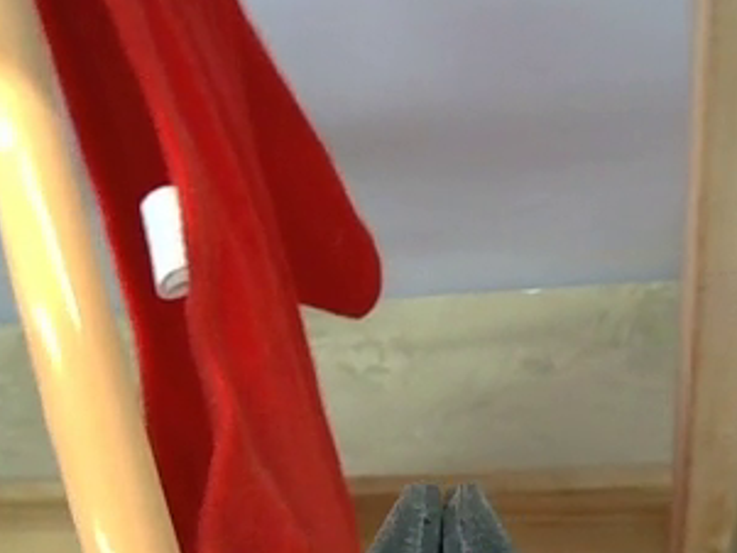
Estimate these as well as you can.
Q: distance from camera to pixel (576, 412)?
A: 64.4 cm
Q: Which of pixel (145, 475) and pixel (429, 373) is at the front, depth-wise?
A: Pixel (145, 475)
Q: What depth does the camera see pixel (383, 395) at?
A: 69.0 cm
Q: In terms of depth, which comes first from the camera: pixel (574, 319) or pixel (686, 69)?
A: Pixel (686, 69)
